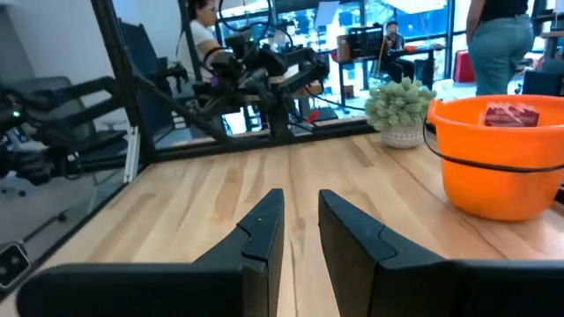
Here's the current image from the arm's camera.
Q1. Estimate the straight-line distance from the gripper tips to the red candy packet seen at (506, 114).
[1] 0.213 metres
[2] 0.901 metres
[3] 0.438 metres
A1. [3]

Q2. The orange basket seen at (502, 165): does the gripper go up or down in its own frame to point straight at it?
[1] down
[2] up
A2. [1]

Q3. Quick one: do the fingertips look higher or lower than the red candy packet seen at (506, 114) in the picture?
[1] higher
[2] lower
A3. [2]

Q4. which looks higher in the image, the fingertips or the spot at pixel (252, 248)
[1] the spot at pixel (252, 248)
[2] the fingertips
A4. [2]

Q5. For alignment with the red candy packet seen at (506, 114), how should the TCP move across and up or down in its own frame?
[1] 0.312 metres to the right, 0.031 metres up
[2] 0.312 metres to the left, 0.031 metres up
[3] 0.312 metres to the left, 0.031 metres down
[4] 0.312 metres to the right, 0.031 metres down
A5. [4]

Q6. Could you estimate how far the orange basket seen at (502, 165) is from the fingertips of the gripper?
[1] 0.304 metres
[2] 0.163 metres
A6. [1]

